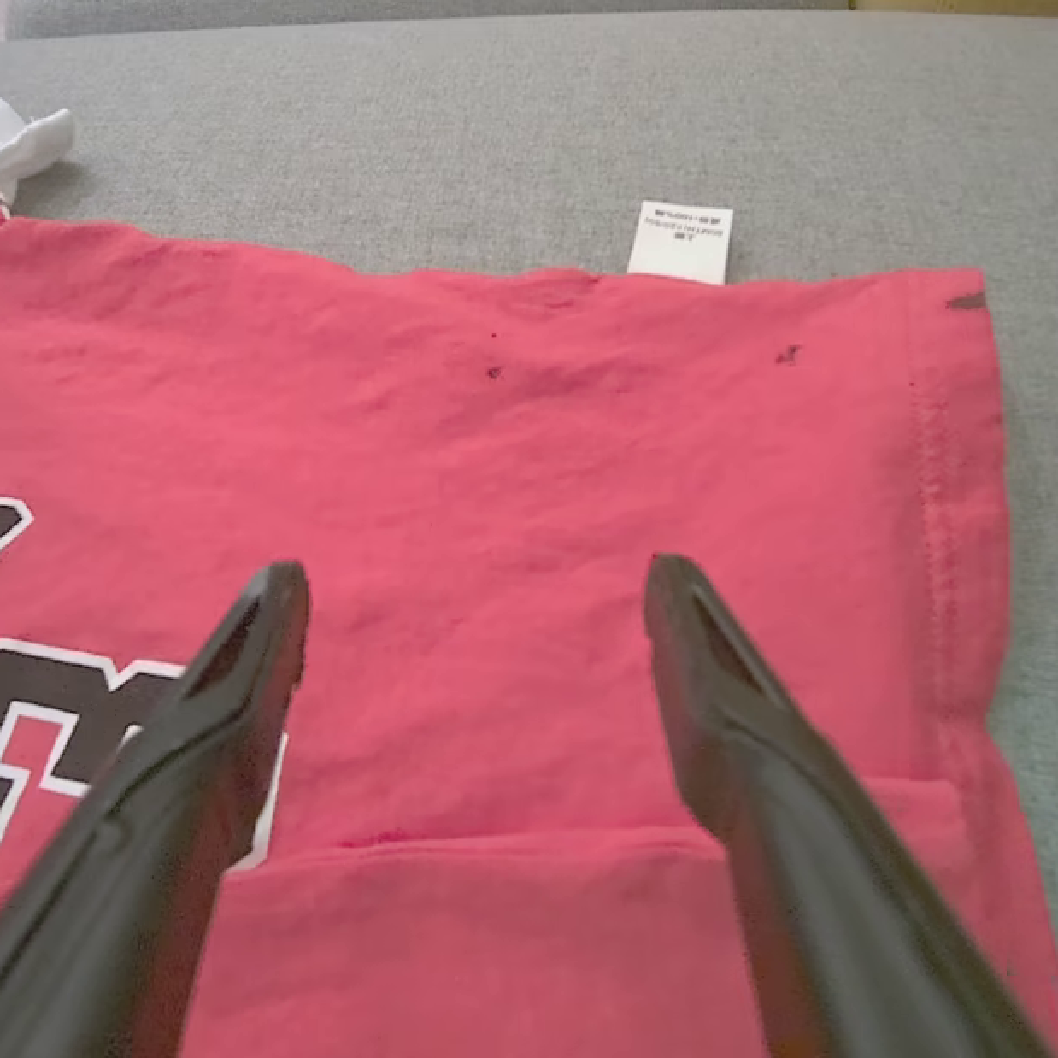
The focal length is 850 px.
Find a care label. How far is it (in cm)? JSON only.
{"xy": [681, 241], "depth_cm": 23.8}
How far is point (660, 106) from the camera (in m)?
0.286
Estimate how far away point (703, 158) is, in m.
0.263
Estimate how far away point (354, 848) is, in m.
0.143
